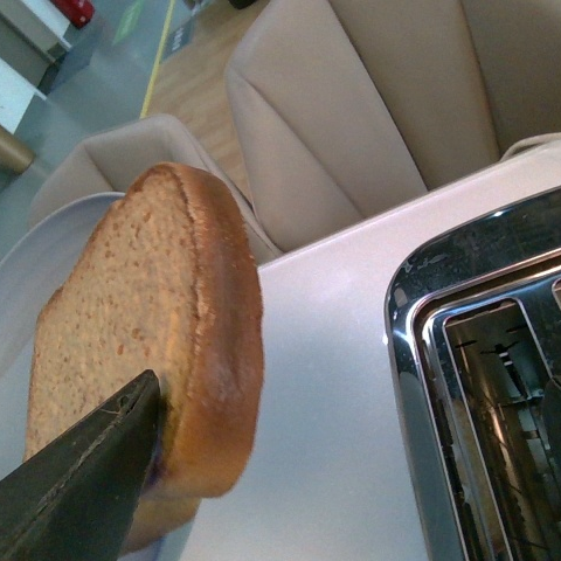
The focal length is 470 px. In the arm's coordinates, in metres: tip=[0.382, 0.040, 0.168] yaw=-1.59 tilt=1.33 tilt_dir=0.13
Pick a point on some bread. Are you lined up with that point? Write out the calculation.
Bread: pixel (160, 295)
Going straight down, the gripper lands at: (496, 538)
Offset right in the image: about -0.037 m
Offset up in the image: about 0.024 m
Image right, in the arm's axes = (cos(yaw), sin(yaw)) = (cos(-1.59), sin(-1.59)) = (-0.019, -1.000)
Image up, in the arm's axes = (-sin(yaw), cos(yaw)) = (1.000, -0.019)
Move = offset right * image right + offset up * image up = -0.037 * (-0.019, -1.000) + 0.024 * (1.000, -0.019) = (0.025, 0.037) m
Target = tip + move = (0.382, 0.040) + (0.025, 0.037) = (0.407, 0.077) m
Length of the move = sqrt(0.025^2 + 0.037^2) = 0.045 m
Lined up (within 0.02 m)? 0.045 >= 0.02, so no
